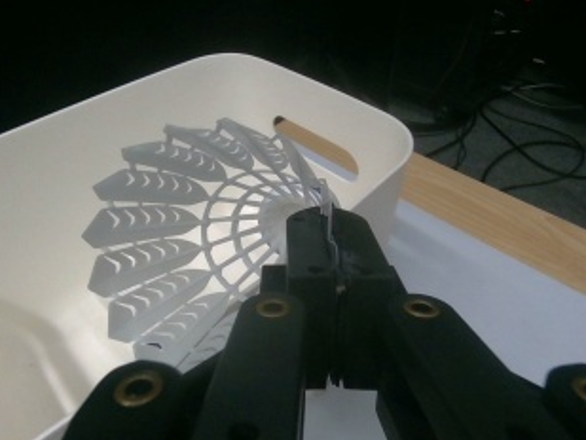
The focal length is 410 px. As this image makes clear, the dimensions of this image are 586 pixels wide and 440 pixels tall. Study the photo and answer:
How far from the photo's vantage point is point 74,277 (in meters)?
0.308

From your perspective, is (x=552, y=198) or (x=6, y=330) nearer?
(x=6, y=330)

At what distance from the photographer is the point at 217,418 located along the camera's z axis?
0.166 ft

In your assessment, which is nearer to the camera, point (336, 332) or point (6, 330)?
point (336, 332)

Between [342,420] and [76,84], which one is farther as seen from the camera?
[76,84]

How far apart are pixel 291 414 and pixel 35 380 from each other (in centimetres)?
28.9

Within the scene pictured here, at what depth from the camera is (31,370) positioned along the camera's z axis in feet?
0.898

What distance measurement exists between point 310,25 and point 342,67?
17.8 cm

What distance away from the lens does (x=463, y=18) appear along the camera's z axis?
122.5 centimetres

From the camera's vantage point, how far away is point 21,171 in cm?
24.6

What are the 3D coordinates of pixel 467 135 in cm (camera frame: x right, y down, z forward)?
(64.2, -31.1, 153.5)

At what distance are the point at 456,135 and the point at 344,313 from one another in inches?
63.40

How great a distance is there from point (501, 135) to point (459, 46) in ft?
1.362

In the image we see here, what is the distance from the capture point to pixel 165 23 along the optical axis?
3.653ft

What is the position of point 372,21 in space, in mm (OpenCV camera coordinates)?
(246, -615, 1284)

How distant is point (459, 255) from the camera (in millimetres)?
347

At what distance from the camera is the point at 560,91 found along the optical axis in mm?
1703
